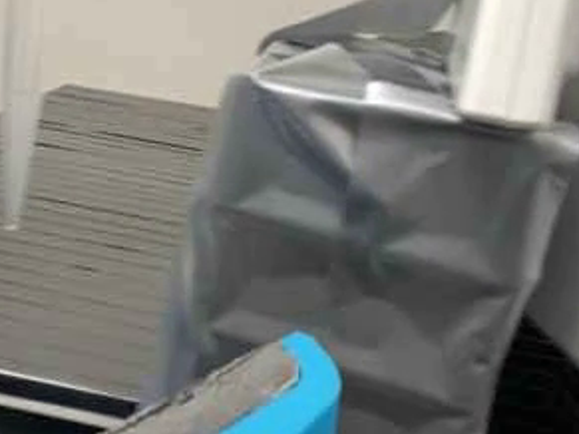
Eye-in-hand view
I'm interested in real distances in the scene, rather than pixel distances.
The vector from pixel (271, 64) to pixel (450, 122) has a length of 46 mm.
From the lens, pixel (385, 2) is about 269 mm away.
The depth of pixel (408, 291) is 225 mm.
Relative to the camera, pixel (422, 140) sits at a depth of 212 mm.
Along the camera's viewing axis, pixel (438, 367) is 230 mm out.
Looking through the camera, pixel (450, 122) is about 210 mm away.
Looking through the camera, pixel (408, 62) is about 240 mm away.
